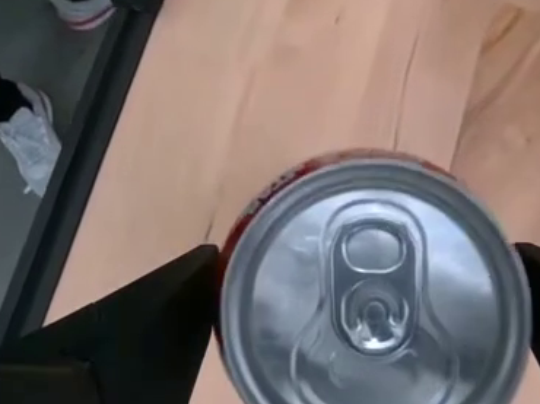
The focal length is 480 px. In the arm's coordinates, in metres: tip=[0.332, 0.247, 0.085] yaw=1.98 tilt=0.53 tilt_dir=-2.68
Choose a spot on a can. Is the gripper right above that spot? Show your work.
Can: pixel (372, 330)
Where the gripper would land: (368, 259)
Gap right in the picture ≈ -0.001 m
Gap up in the picture ≈ -0.013 m
Picture right, in the arm's axes = (cos(yaw), sin(yaw)) = (cos(1.98), sin(1.98)) = (-0.398, 0.917)
Picture up, in the arm's axes = (-sin(yaw), cos(yaw)) = (-0.917, -0.398)
Move = gap right * picture right + gap up * picture up = -0.001 * (-0.398, 0.917) + (-0.013) * (-0.917, -0.398) = (0.012, 0.004) m
Target = tip + move = (0.332, 0.247) + (0.012, 0.004) = (0.344, 0.251) m
Distance to move = sqrt(0.012^2 + 0.004^2) = 0.013 m
Lined up (within 0.02 m)? 0.013 < 0.02, so yes
